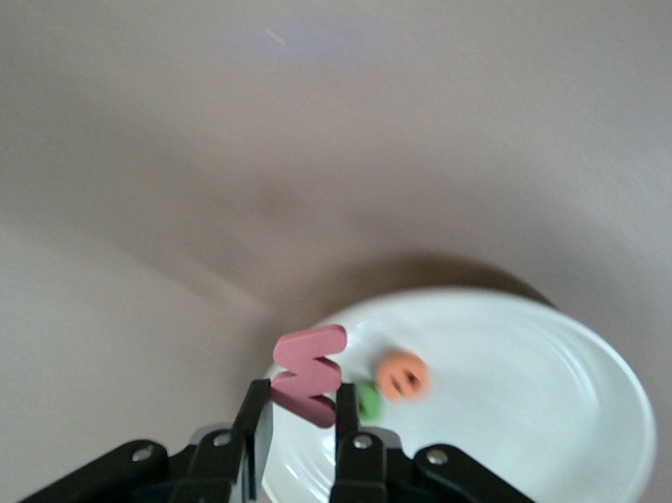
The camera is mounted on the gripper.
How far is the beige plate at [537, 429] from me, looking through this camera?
In this image, the depth of the beige plate at [537, 429] is roughly 0.238 m.

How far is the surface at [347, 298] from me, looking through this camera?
In this image, the depth of the surface at [347, 298] is roughly 0.219 m.

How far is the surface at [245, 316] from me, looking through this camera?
In this image, the depth of the surface at [245, 316] is roughly 0.228 m.

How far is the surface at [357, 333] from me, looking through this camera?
In this image, the depth of the surface at [357, 333] is roughly 0.212 m.

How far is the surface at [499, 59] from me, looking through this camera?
In this image, the depth of the surface at [499, 59] is roughly 0.172 m.

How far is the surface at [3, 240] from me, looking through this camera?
In this image, the depth of the surface at [3, 240] is roughly 0.220 m.

